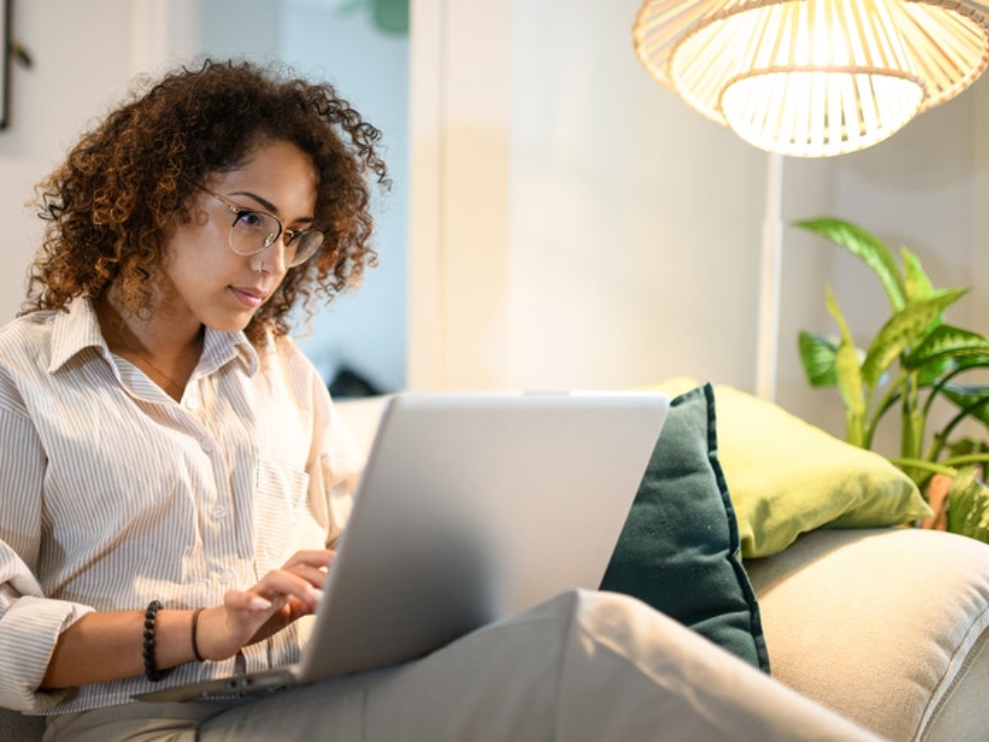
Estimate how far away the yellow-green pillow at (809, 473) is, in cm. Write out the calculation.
Edges: (730, 499), (925, 500)
Physical size ≈ 26.2 cm
Apparent size = √((925 − 730)² + (500 − 499)²) = 195 px
Focal length ≈ 1060 px
Distance from the camera = focal length × physical size ÷ apparent size = 1060 × 26.2 ÷ 195 = 142.4 cm
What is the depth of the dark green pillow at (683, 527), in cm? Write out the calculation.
Edges: (705, 384), (765, 672)
Physical size ≈ 35.7 cm
Apparent size = √((765 − 705)² + (672 − 384)²) = 294 px
Distance from the camera = focal length × physical size ÷ apparent size = 1060 × 35.7 ÷ 294 = 128.7 cm
